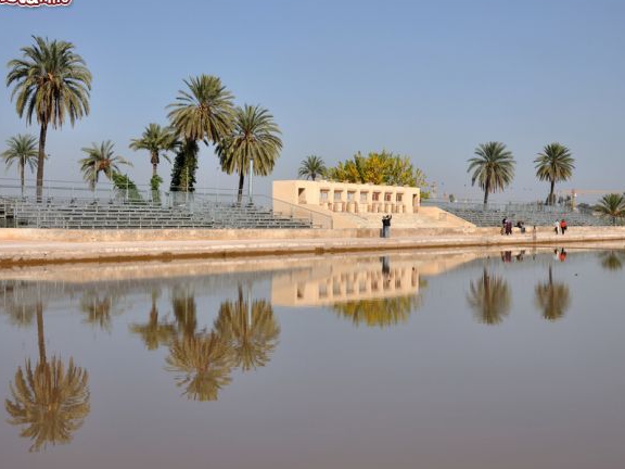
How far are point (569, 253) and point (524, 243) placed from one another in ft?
34.5

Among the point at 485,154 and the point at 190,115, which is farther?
the point at 485,154

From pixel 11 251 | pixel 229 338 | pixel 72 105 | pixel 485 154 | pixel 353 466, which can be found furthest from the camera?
pixel 485 154

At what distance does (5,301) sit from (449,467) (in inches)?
460

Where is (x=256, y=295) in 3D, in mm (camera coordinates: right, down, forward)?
(-1247, 1368, 15944)

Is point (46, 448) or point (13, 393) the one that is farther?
point (13, 393)

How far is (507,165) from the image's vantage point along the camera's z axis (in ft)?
252

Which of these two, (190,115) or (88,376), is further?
(190,115)

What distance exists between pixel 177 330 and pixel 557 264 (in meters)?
20.9

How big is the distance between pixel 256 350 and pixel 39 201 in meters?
28.4

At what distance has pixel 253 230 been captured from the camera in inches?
1485

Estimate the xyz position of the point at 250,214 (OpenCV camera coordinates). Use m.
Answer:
(-3.85, -1.24, 44.02)

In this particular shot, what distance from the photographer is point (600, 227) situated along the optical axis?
227ft

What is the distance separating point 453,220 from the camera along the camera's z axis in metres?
60.3

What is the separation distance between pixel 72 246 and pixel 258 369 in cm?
2006

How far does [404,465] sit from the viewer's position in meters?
5.31

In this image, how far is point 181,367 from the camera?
8346 millimetres

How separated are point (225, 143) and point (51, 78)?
15832 millimetres

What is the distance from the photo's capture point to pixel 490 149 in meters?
76.5

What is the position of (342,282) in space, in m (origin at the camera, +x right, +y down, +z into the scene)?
(0.80, 1.30, 19.32)

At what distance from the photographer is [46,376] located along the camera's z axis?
7.80m

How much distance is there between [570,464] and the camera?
533cm

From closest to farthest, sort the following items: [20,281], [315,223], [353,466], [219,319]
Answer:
[353,466], [219,319], [20,281], [315,223]
